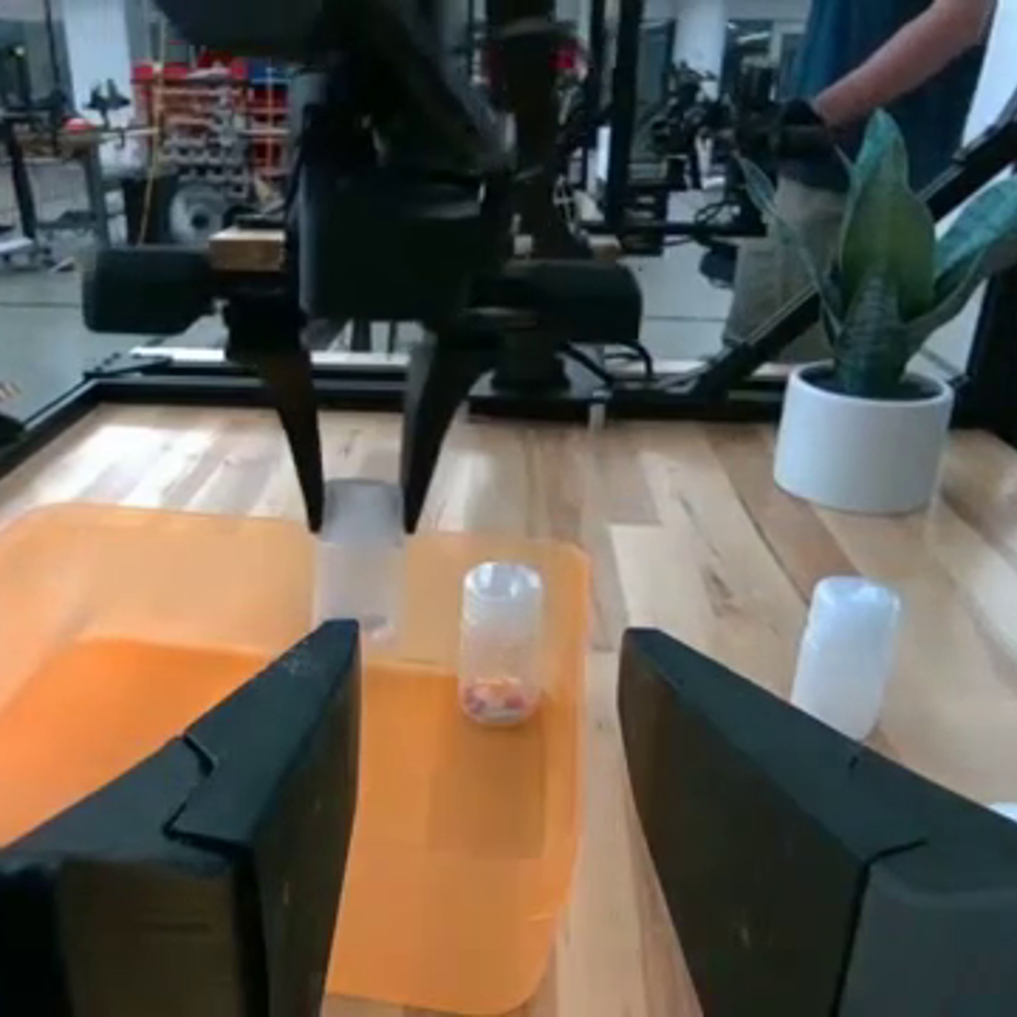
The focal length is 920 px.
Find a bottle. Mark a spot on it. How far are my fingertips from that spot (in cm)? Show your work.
Where the fingertips would meet: pixel (504, 676), depth: about 11.0 cm
Bottle: pixel (504, 589), depth: about 36.6 cm
Forward = object depth - fingertip depth = 36.6 - 11.0 = 25.6 cm
Right of the fingertips: about 2.4 cm
Down from the fingertips: about 1.0 cm
Straight-line distance = sqrt(forward^2 + right^2 + down^2) = sqrt(25.6^2 + 2.4^2 + 1.0^2) = 25.7 cm
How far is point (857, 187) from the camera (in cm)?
53.4
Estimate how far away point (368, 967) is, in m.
0.26
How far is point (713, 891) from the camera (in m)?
0.08
